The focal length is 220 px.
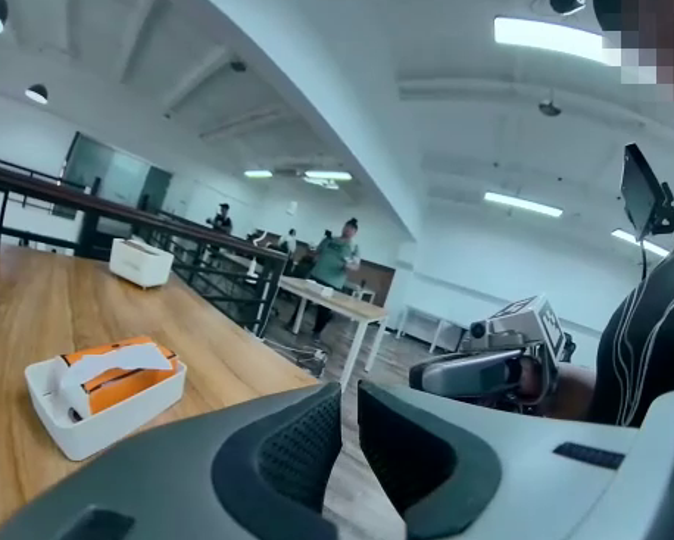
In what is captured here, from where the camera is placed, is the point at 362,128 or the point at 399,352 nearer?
the point at 362,128

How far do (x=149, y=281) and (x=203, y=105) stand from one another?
217.59 inches

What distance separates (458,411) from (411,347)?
453.9 centimetres

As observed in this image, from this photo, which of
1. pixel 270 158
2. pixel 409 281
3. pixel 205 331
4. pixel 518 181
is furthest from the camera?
pixel 270 158

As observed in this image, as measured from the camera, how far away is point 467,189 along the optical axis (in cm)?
389.6

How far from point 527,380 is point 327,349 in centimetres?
288.0

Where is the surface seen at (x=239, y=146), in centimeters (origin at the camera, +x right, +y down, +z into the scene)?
(-290.2, -363.5, 582.4)

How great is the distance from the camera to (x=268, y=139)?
15.982ft

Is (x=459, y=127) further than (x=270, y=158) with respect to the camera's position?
No

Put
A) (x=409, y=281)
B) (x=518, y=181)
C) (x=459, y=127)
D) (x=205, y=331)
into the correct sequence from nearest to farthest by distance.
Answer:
(x=205, y=331) → (x=459, y=127) → (x=518, y=181) → (x=409, y=281)

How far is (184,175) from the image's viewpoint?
5.506m

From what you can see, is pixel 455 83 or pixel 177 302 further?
pixel 455 83

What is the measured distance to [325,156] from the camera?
4.862m

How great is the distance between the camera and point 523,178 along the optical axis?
300.9 cm

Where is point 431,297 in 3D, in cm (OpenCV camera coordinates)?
(200.9, 59.5, 446.5)

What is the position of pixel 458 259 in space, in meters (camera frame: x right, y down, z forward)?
(2.520, -0.220, 4.263)

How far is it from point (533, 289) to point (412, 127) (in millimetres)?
3716

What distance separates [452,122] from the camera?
261.9cm

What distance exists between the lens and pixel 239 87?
10.870 ft

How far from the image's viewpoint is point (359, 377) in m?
2.336

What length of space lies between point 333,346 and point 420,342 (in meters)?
2.455

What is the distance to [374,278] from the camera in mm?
5243

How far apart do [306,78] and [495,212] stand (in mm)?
4349
